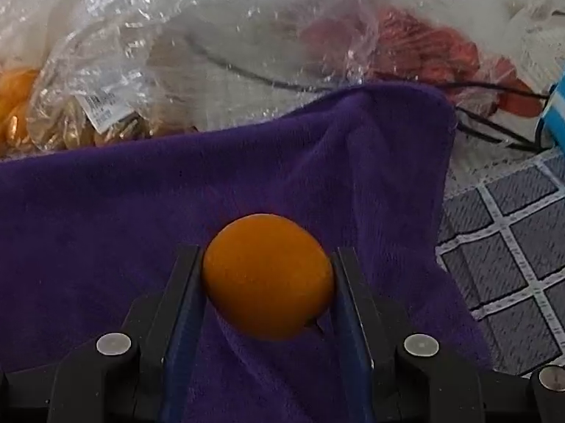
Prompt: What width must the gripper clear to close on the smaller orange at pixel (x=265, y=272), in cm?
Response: Approx. 2.9 cm

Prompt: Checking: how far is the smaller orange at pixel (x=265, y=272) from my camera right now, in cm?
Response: Approx. 10.2 cm

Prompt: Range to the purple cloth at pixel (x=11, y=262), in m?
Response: Approx. 0.222 m

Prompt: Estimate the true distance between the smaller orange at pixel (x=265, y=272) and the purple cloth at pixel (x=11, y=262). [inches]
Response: Approx. 7.5 in

